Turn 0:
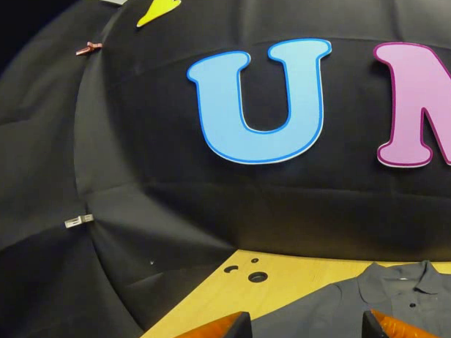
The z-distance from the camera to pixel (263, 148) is 518 millimeters.
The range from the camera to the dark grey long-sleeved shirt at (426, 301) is 266 millimeters.
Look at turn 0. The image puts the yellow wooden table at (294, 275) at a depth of 499 millimeters.
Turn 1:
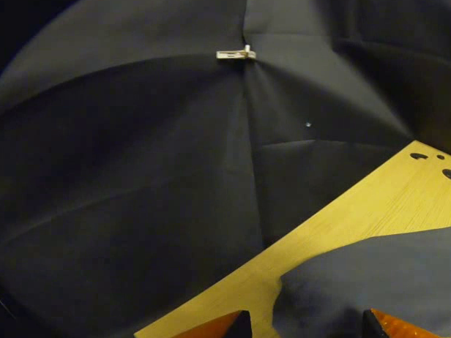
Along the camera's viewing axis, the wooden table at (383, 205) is 292 millimeters out.
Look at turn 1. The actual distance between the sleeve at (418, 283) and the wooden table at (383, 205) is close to 162 millimeters.
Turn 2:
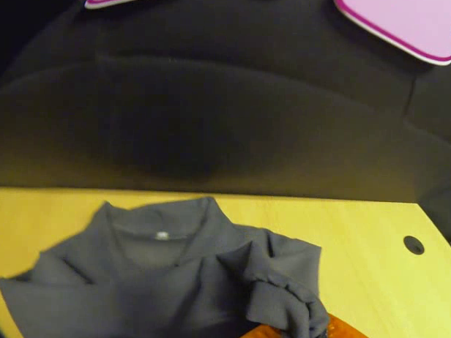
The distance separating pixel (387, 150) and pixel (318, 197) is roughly 152 millimeters.
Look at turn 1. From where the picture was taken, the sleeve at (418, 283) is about 155 millimeters away.
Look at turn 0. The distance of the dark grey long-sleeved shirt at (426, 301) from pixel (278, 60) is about 659 millimeters.
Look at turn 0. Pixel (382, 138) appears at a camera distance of 382 millimeters.
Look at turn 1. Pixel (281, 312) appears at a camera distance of 187 millimeters.
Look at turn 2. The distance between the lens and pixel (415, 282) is 228 millimeters.
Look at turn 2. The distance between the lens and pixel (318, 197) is 362 millimeters.
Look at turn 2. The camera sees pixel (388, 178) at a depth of 303 millimeters.
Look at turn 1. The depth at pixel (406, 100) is 415 millimeters.
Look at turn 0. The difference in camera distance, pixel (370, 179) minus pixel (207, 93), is -125 millimeters.
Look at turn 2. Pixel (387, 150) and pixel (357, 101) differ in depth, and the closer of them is pixel (357, 101).
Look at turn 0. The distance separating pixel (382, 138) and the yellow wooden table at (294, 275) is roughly 418 millimeters.
